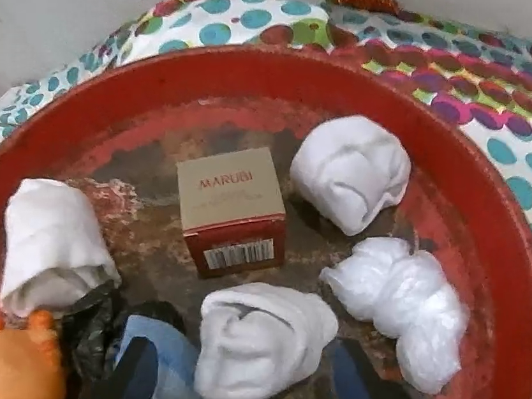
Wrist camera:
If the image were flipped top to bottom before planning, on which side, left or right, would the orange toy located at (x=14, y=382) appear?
Left.
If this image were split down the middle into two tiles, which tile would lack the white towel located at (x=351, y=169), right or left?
Left.
